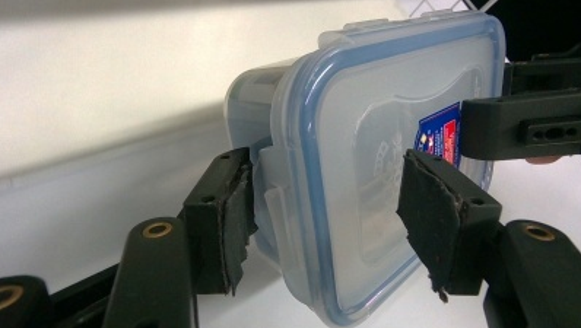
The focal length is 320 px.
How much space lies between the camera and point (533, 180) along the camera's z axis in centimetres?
31.6

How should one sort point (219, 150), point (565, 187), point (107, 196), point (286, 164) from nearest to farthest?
point (286, 164) → point (107, 196) → point (219, 150) → point (565, 187)

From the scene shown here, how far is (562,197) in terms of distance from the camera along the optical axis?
0.326 m

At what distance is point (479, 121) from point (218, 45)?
0.155 meters

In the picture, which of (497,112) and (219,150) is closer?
(497,112)

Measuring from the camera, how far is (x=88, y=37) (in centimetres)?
16.7

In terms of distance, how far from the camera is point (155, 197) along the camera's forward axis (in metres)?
0.162

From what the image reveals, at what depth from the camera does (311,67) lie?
0.078 metres

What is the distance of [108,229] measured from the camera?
14.8cm

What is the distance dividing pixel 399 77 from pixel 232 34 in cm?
14.4

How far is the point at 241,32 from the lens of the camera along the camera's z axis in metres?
0.213

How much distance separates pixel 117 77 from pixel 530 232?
0.597 ft

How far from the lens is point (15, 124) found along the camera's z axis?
0.137 metres

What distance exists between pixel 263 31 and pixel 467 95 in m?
0.143

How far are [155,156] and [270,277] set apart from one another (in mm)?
90

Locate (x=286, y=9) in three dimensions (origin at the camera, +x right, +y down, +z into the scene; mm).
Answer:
(-3, -119, 242)

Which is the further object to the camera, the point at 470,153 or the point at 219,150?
the point at 219,150

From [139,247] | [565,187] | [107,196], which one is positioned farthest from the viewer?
[565,187]

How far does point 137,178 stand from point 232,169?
98 mm

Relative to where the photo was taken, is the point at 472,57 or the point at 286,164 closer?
the point at 286,164

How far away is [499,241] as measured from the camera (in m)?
0.065

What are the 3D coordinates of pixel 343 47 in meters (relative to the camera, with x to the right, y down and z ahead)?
(0.014, -0.031, 0.083)

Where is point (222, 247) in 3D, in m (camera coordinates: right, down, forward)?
(-0.015, 0.019, 0.072)
